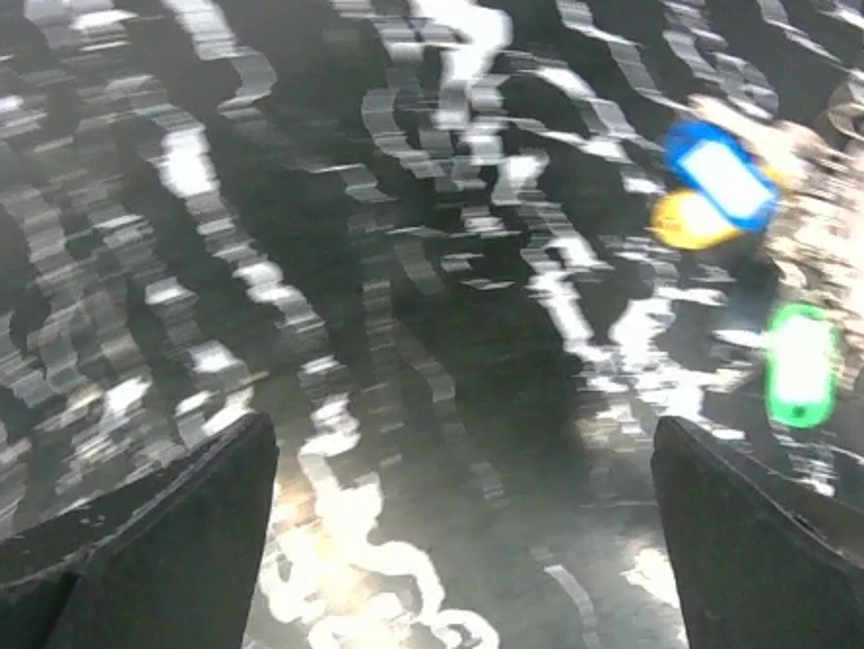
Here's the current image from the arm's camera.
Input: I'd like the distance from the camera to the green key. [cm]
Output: 30.0 cm.
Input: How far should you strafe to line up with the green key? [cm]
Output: Roughly 13.3 cm to the right.
